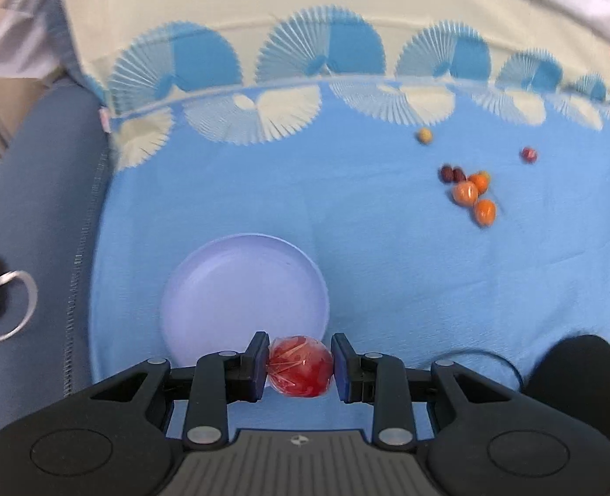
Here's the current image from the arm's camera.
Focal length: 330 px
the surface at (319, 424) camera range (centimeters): 32
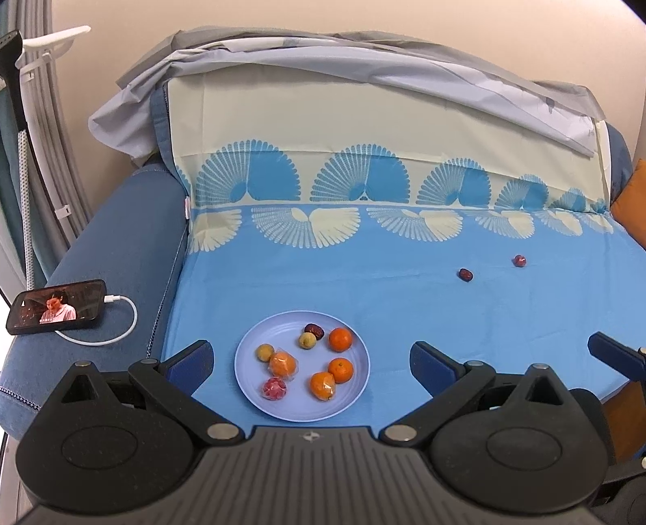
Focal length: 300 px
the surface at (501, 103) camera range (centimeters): 71
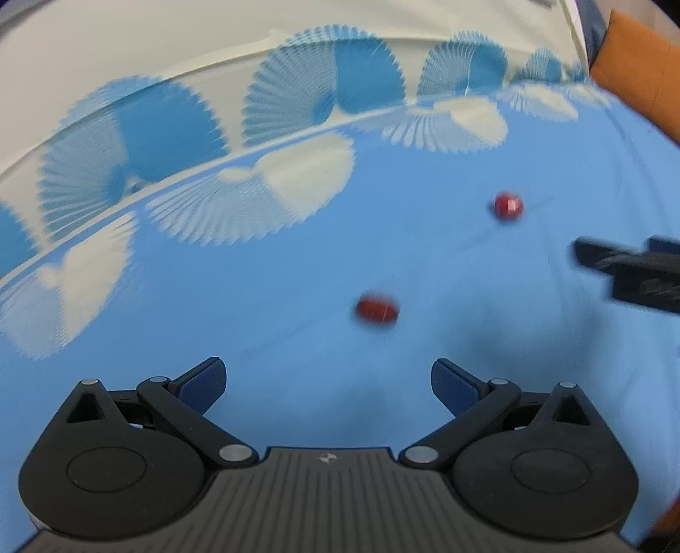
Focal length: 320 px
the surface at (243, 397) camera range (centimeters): 22
